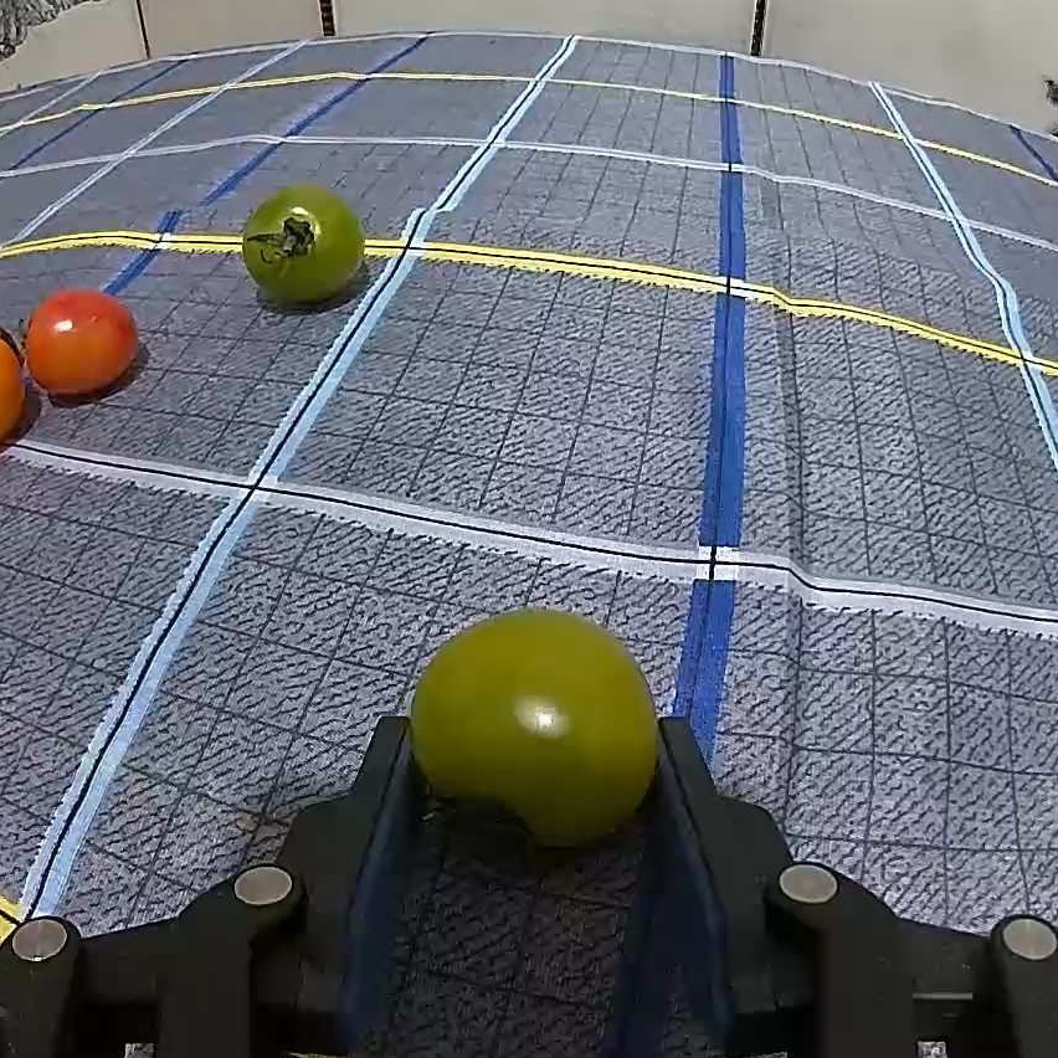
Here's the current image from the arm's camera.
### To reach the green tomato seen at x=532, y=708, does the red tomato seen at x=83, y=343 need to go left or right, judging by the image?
right

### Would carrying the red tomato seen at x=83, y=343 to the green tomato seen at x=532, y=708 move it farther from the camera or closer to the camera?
closer

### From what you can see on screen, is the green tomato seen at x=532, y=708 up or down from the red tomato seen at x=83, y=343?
down

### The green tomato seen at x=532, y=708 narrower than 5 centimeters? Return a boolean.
true

